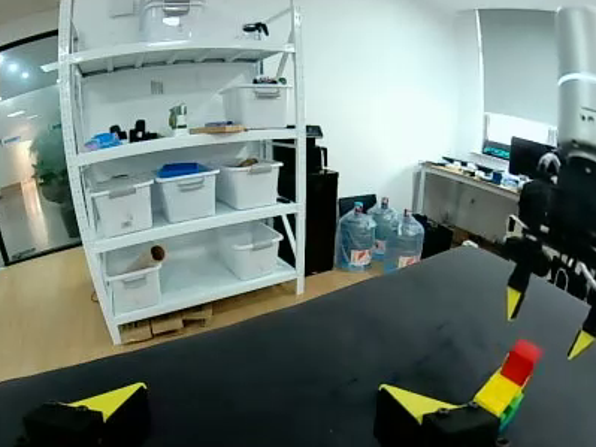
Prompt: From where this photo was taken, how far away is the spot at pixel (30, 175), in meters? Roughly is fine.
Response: 2.02 meters

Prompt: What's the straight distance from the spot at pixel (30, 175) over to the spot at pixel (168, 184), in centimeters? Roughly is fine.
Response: 191 centimeters

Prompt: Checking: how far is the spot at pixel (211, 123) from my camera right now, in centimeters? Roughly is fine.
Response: 162 centimeters

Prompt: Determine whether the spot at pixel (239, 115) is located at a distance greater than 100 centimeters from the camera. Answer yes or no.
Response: yes

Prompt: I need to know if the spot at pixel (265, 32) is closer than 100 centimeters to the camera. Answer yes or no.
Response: no

